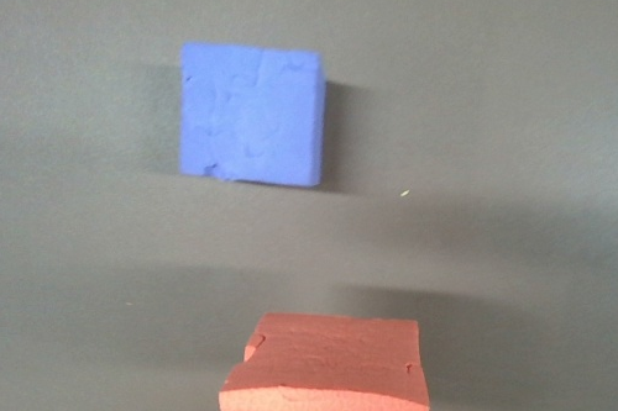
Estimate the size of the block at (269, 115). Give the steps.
Real size ≈ 6.4 cm
Opposite edges: (181, 111), (322, 118)
Size in pixels = √((322 − 181)² + (118 − 111)²) = 141 px
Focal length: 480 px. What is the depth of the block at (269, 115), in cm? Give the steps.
Depth = focal length × real size / size in pixels = 480 × 6.4 / 141 = 21.8 cm
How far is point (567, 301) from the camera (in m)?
0.296
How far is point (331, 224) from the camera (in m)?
0.287
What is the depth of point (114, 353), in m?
0.305
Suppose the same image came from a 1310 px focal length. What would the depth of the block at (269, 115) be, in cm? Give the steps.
Depth = focal length × real size / size in pixels = 1310 × 6.4 / 141 = 59.5 cm
